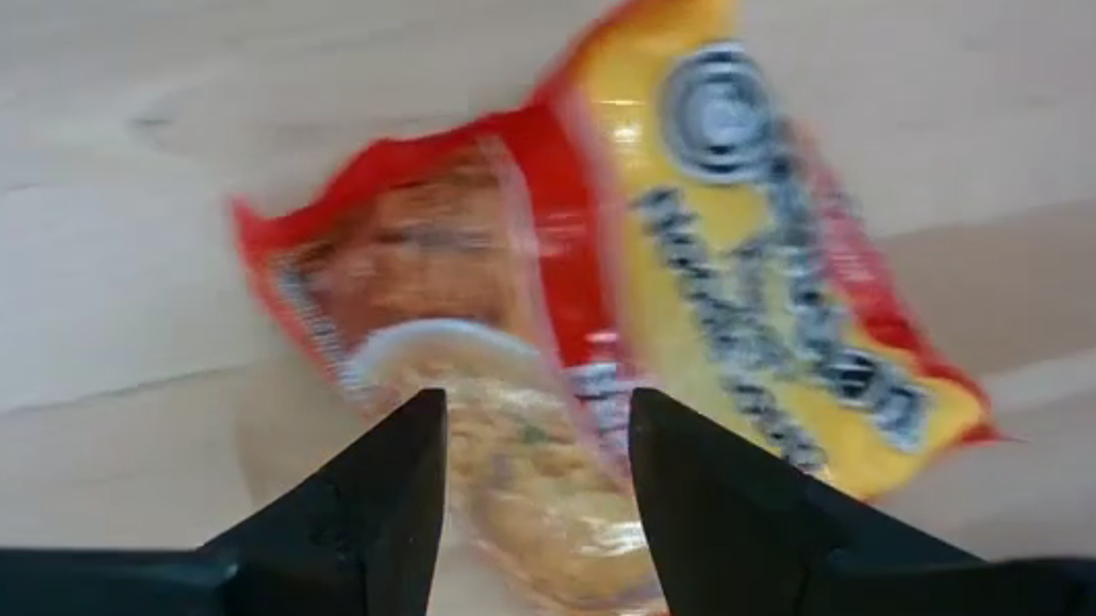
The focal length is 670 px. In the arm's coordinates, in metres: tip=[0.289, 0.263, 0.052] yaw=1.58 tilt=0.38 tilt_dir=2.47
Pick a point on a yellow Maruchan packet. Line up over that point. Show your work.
Yellow Maruchan packet: pixel (767, 330)
Where the gripper would land: (495, 387)
Gap right in the image ~ 0.052 m
Gap up in the image ~ 0.012 m
Image right, in the arm's axes = (cos(yaw), sin(yaw)) = (cos(1.58), sin(1.58)) = (-0.009, 1.000)
Image up, in the arm's axes = (-sin(yaw), cos(yaw)) = (-1.000, -0.009)
Move = gap right * image right + gap up * image up = 0.052 * (-0.009, 1.000) + 0.012 * (-1.000, -0.009) = (-0.012, 0.052) m
Goal = tip + move = (0.289, 0.263) + (-0.012, 0.052) = (0.277, 0.315) m
Distance to move = sqrt((-0.012)**2 + 0.052**2) = 0.053 m
Lined up before moving (within 0.02 m)? 0.053 >= 0.02, so no
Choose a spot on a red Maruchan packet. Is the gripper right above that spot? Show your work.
Red Maruchan packet: pixel (575, 250)
Where the gripper would land: (495, 387)
Gap right in the image ~ 0.014 m
Gap up in the image ~ 0.027 m
Image right, in the arm's axes = (cos(yaw), sin(yaw)) = (cos(1.58), sin(1.58)) = (-0.009, 1.000)
Image up, in the arm's axes = (-sin(yaw), cos(yaw)) = (-1.000, -0.009)
Move = gap right * image right + gap up * image up = 0.014 * (-0.009, 1.000) + 0.027 * (-1.000, -0.009) = (-0.027, 0.014) m
Goal = tip + move = (0.289, 0.263) + (-0.027, 0.014) = (0.262, 0.277) m
Distance to move = sqrt((-0.027)**2 + 0.014**2) = 0.030 m
Lined up (within 0.02 m)? 0.030 >= 0.02, so no
